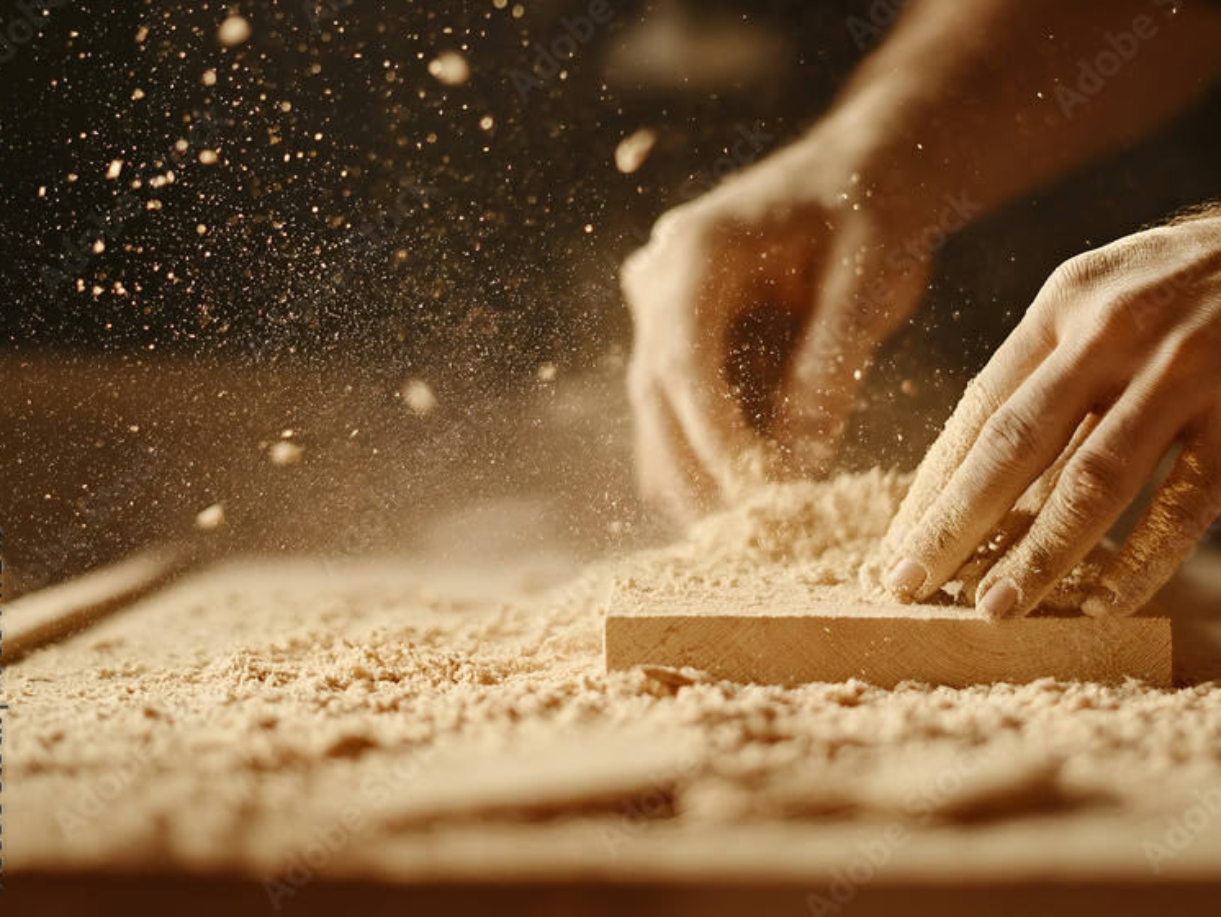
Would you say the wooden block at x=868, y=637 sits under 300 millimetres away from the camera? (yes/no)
no

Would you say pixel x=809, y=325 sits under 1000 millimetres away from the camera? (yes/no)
yes

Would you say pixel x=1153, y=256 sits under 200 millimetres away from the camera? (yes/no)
no

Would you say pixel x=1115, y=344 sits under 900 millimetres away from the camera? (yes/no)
yes

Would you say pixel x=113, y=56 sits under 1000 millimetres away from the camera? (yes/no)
yes

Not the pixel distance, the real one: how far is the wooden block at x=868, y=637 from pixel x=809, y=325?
8.6 inches

